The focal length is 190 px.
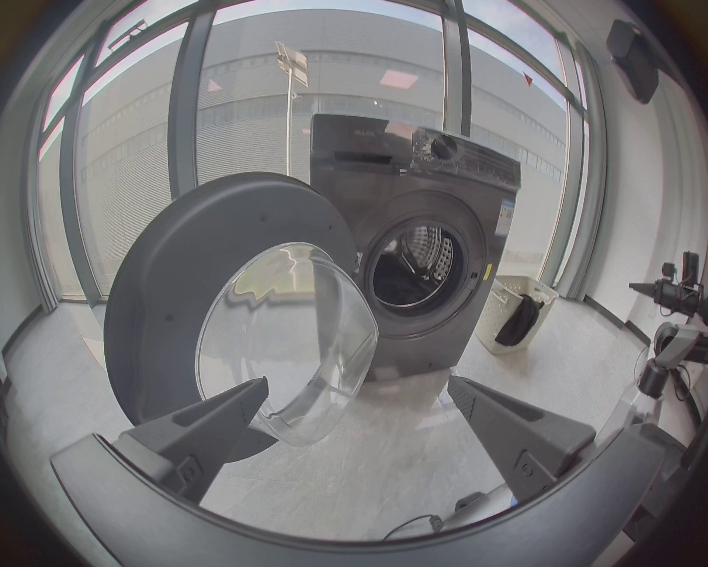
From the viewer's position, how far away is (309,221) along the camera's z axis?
0.814ft

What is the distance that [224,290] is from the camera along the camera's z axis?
16.4cm

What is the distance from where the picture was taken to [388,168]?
36.9 centimetres

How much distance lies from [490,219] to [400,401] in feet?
2.245

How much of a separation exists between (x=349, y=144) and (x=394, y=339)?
0.553 m

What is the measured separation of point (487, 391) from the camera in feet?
0.223

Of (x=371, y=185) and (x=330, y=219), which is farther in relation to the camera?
(x=371, y=185)

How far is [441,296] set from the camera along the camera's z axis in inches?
23.95

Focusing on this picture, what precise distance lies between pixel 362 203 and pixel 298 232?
0.716 feet

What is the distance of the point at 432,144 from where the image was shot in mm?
350

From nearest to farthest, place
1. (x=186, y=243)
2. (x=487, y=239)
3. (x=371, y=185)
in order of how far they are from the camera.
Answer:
1. (x=186, y=243)
2. (x=371, y=185)
3. (x=487, y=239)

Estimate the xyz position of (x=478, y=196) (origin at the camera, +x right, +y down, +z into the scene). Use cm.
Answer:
(32.7, -22.8, 42.0)

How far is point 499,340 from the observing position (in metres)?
0.748

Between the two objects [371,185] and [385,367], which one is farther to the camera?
[385,367]

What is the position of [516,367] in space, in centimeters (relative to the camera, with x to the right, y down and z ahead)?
(82.6, 42.7, 73.5)

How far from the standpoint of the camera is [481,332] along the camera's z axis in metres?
0.908

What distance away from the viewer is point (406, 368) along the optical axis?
2.268 feet

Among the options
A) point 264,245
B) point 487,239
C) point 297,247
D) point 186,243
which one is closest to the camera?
point 186,243

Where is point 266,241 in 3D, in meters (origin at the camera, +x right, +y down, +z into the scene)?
(-0.095, -0.046, 0.195)

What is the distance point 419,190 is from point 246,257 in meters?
0.393

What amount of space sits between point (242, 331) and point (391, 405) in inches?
25.31

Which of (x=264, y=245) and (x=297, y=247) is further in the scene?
(x=297, y=247)

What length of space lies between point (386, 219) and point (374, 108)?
0.797 metres
